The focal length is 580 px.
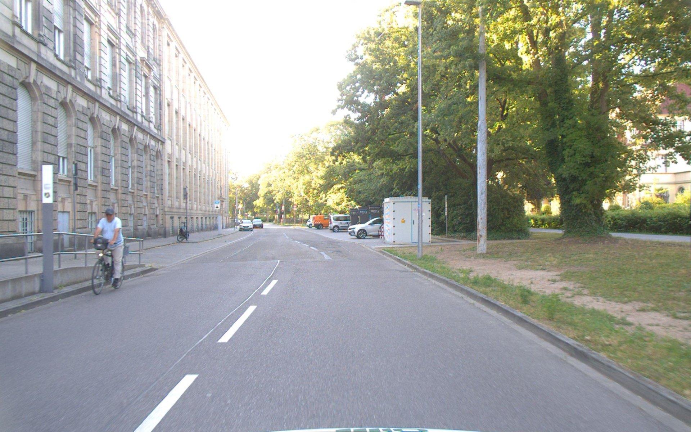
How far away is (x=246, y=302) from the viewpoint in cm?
1052

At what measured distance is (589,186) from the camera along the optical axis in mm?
20722

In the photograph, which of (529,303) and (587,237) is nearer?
(529,303)

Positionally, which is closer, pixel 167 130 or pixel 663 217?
pixel 663 217

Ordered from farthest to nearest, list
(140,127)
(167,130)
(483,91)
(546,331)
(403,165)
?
(167,130) > (403,165) > (140,127) > (483,91) > (546,331)

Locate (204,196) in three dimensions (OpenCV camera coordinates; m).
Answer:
(-16.53, -1.69, 65.39)

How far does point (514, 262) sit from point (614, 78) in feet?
23.0

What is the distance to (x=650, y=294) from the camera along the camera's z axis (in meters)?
10.1

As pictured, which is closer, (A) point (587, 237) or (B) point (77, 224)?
(A) point (587, 237)

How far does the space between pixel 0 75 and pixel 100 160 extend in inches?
410

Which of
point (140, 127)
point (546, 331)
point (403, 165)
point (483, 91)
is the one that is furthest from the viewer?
point (403, 165)

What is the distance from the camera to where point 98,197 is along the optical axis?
28293 mm

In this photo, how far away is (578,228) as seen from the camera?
2251cm

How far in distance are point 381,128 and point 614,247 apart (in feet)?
43.4

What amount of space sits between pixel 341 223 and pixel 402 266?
1802 inches

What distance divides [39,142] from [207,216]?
44651 millimetres

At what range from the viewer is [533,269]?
49.9ft

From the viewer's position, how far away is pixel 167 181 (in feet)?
143

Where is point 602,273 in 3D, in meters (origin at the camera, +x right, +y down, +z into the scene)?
(5.82, 1.35, 13.44)

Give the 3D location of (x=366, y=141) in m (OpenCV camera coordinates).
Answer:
(0.94, -4.09, 34.99)

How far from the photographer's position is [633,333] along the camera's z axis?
6.98m

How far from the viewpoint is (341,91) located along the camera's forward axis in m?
36.7

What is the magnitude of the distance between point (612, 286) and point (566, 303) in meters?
2.55
